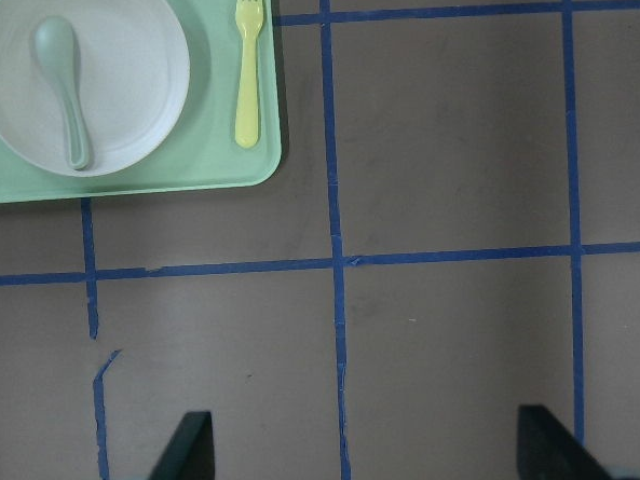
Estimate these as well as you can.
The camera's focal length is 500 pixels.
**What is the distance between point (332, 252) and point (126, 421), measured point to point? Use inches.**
Roughly 10.5 in.

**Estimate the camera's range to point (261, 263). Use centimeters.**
Roughly 49.5 cm.

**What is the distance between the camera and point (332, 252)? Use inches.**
Roughly 19.5 in.

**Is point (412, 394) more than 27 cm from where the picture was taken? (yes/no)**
Yes.

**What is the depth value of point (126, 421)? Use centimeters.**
Roughly 50.3 cm.

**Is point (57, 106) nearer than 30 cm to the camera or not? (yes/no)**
No.

